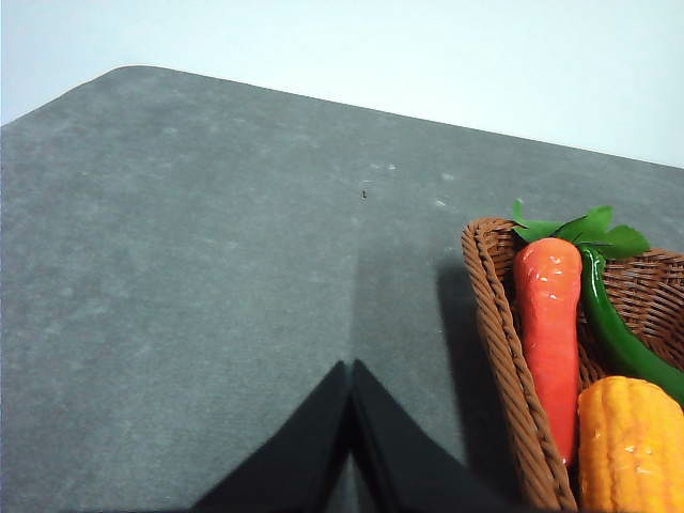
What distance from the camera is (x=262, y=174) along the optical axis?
47.8 cm

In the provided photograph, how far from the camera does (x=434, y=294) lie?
1.200ft

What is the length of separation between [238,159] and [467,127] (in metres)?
0.40

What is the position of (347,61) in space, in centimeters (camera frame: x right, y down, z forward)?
(-1.1, -27.6, 69.1)

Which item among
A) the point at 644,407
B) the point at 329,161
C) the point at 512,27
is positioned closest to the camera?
the point at 644,407

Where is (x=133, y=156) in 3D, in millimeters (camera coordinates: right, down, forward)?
(-208, -93, 456)

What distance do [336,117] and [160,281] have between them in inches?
16.51

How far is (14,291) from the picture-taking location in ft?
0.95

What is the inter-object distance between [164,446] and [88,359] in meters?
0.07

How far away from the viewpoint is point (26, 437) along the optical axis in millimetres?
217

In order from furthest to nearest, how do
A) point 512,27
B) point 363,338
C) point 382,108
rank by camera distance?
point 382,108, point 512,27, point 363,338

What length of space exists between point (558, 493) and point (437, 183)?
400mm

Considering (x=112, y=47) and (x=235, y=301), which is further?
(x=112, y=47)

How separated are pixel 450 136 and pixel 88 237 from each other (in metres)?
0.50

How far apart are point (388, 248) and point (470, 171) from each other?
0.23 meters

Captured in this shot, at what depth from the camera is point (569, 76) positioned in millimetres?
693

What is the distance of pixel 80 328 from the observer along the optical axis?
0.27m

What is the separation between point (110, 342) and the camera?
0.887 feet

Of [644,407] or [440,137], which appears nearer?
[644,407]

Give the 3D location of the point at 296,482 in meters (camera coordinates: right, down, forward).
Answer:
(-0.009, 0.034, 0.074)

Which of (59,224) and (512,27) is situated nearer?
(59,224)

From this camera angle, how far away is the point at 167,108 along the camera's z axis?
57.8 cm

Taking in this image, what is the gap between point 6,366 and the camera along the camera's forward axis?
0.804 feet
